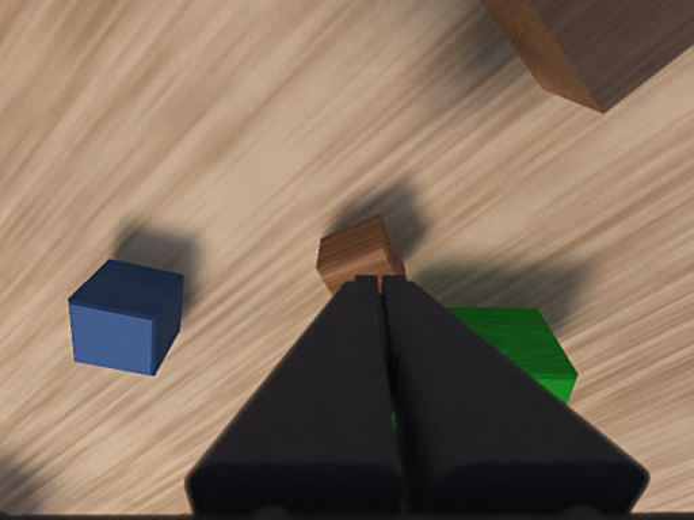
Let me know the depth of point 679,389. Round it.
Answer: 8 in
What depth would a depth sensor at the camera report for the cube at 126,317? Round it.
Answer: 6 in
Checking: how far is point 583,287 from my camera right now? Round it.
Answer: 7 in
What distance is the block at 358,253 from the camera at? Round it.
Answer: 6 in
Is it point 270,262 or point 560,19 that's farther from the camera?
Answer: point 270,262
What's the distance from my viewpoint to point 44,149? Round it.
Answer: 6 in
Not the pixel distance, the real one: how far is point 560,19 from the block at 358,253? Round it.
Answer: 3 in
